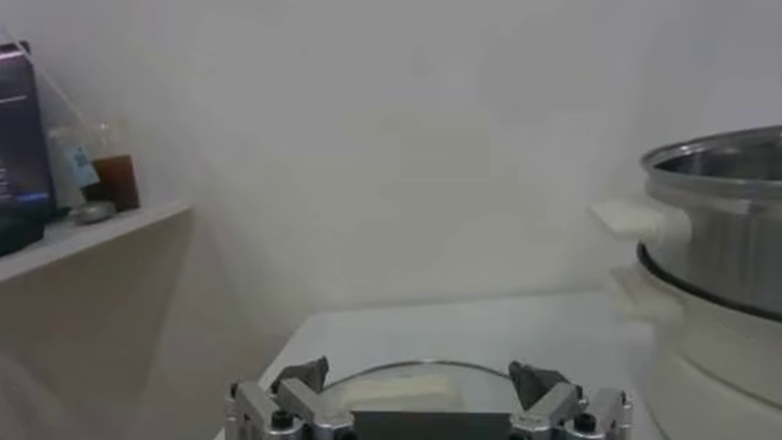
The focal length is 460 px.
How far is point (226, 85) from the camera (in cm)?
65.5
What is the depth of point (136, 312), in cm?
80.1
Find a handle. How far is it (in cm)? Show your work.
Location: (650, 222)
Edge pixels: (593, 212), (692, 230)
Apparent size = sqrt((692 - 593)^2 + (230 - 212)^2) = 101 px
Physical size: about 6.5 cm
Depth = focal length * physical size / apparent size = 460 * 6.5 / 101 = 29.6 cm
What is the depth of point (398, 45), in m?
0.60
